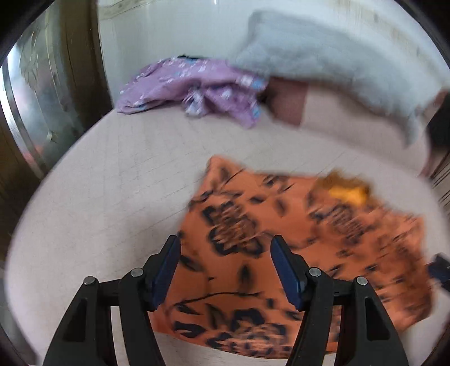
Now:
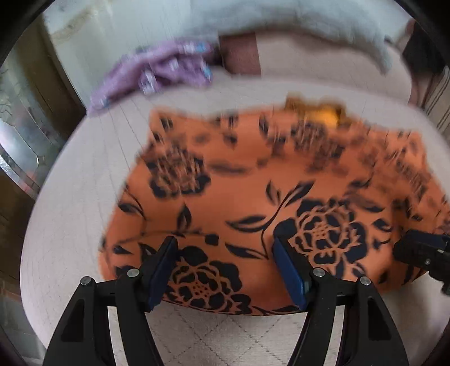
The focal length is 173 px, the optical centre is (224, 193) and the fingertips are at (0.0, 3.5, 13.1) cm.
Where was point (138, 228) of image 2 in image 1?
[202, 287]
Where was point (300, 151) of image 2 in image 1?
[333, 231]
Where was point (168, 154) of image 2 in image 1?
[223, 206]
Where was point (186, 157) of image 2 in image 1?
[240, 214]
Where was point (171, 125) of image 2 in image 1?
[227, 175]
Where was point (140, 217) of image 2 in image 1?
[203, 274]
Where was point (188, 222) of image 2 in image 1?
[247, 285]
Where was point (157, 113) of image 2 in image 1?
[218, 160]
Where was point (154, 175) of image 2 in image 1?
[210, 227]
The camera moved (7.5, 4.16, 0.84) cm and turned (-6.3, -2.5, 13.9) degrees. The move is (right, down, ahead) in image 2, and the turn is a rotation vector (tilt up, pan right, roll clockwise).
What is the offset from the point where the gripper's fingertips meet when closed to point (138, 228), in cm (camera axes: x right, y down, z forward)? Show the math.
Same point in image 1: (202, 287)
Lens distortion: too large to triangulate
Depth: about 13.5 cm
Right of the camera: about -7.4 cm
Down from the camera: about 3.1 cm
Offset = (right, down, depth) - fingertips = (-7.4, 3.1, 13.5) - (0.0, 3.5, 13.1) = (-7.4, -0.4, 0.4) cm
Between the fingers? no
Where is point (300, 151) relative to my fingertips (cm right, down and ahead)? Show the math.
Same point in image 1: (333, 231)
Lens distortion: too large to triangulate
Depth: about 17.3 cm
Right of the camera: about 8.4 cm
Down from the camera: about -4.6 cm
Offset = (right, down, depth) - fingertips = (8.4, -4.6, 17.3) - (0.0, 3.5, 13.1) = (8.4, -8.1, 4.2) cm
Between the fingers? no
